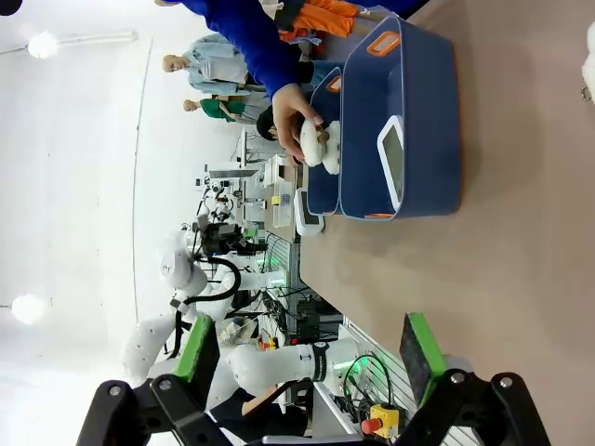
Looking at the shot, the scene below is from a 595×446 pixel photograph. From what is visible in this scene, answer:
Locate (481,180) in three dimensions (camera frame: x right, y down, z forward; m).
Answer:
(0.221, -0.059, 0.363)

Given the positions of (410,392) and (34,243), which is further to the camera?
(34,243)

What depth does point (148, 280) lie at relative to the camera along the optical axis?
413.7cm

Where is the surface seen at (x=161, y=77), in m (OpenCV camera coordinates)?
(-1.924, -2.134, 4.118)

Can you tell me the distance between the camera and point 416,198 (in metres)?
0.375

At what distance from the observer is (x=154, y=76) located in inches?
160.69

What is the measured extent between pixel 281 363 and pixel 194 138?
401.2 centimetres

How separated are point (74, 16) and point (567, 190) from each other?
5.193 metres

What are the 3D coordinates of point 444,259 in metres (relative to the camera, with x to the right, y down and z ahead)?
(0.201, 0.041, 0.431)

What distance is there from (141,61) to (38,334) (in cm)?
416.1

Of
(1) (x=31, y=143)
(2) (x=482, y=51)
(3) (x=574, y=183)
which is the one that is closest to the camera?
(3) (x=574, y=183)

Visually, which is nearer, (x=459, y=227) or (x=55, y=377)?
(x=459, y=227)

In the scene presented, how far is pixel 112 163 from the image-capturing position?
12.912ft

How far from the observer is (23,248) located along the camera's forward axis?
3.503 m

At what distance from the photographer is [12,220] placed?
342.5 centimetres

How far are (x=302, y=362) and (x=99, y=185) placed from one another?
405.9cm

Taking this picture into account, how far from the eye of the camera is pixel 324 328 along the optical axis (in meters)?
2.598

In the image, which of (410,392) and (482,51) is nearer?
(482,51)

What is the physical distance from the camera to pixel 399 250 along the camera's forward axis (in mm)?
551

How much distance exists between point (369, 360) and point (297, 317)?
1310mm

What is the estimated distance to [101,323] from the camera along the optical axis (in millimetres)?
3906

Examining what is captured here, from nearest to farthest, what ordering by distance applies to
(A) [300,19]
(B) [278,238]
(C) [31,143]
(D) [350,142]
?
(D) [350,142]
(A) [300,19]
(B) [278,238]
(C) [31,143]

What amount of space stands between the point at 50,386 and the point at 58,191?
2.831 meters
